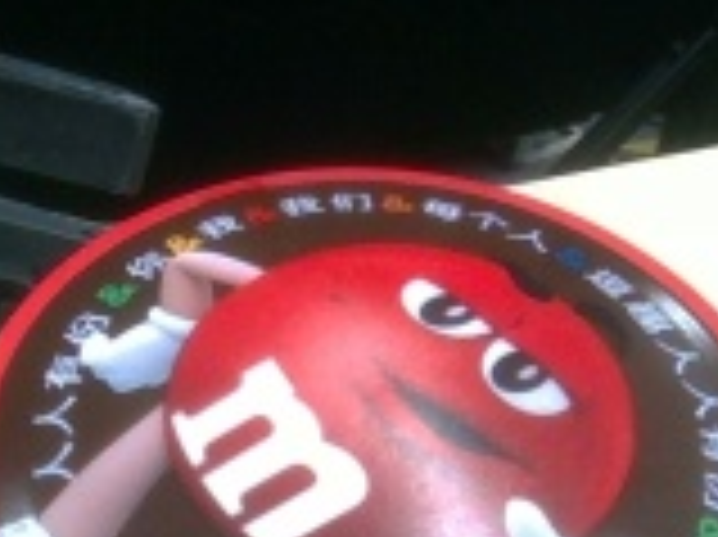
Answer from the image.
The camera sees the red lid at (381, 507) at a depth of 73 millimetres.
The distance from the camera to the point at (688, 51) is 1421 millimetres.
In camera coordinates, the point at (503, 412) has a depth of 81 millimetres.
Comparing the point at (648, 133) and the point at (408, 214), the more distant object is the point at (648, 133).
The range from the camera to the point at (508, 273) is 94 millimetres.
